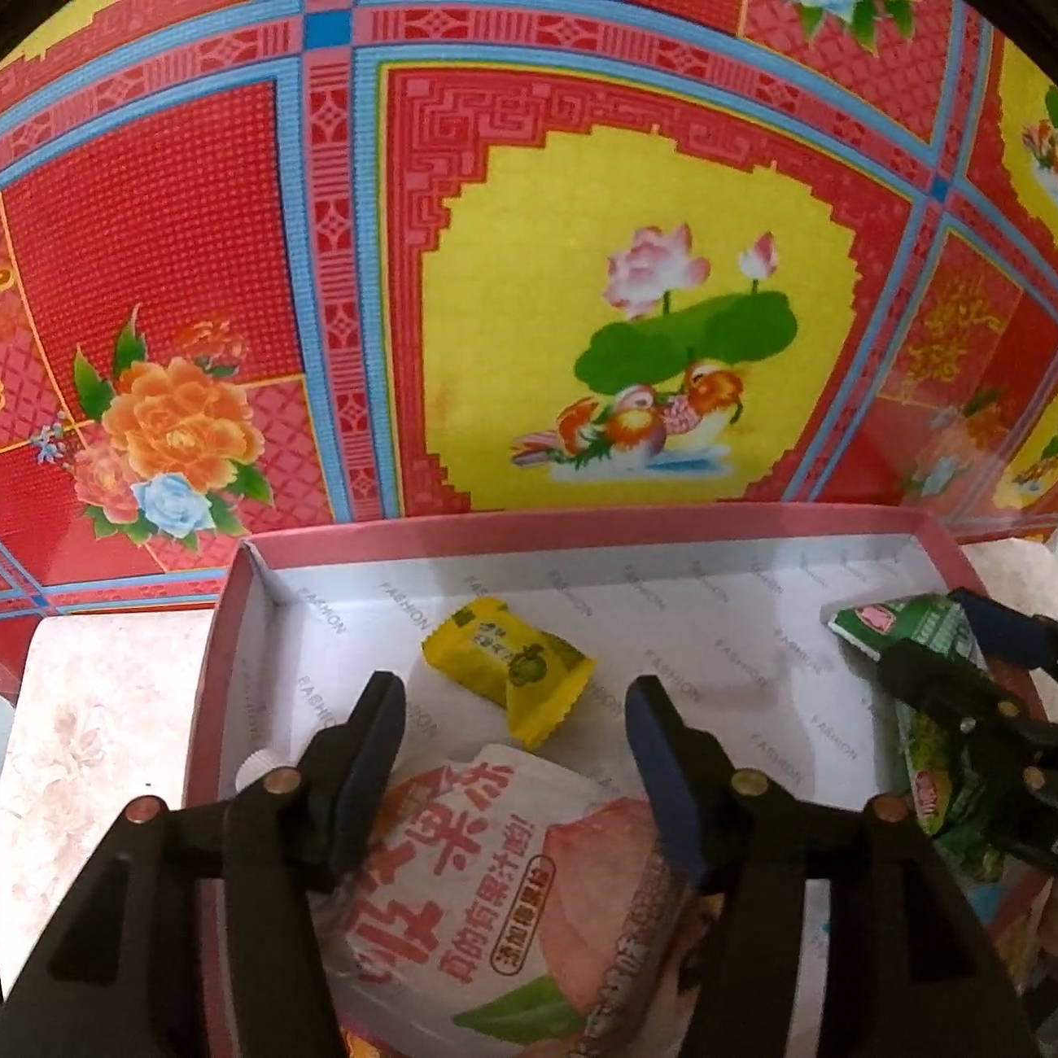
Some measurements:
The image puts the shallow pink-rimmed cardboard tray @ <715, 601> at a depth of 17 cm.
Between the small yellow candy @ <502, 659> and the shallow pink-rimmed cardboard tray @ <715, 601>, the distance is 8 cm.
Relative to the camera, the small yellow candy @ <502, 659> sits at a depth of 13 cm.
